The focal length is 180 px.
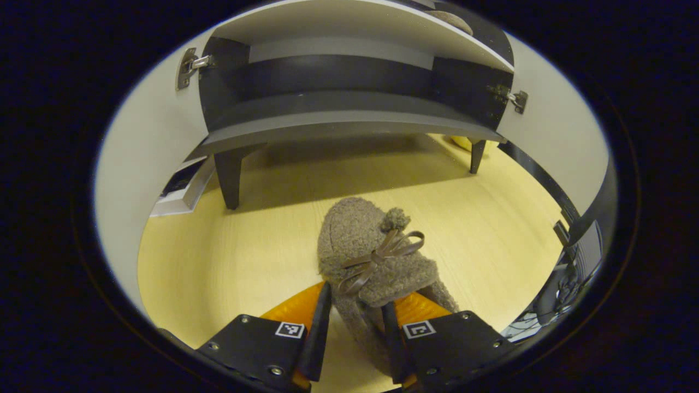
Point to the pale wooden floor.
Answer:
(246, 245)

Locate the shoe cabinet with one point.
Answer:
(338, 117)

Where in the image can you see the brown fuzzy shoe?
[377, 262]

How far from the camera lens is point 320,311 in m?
0.08
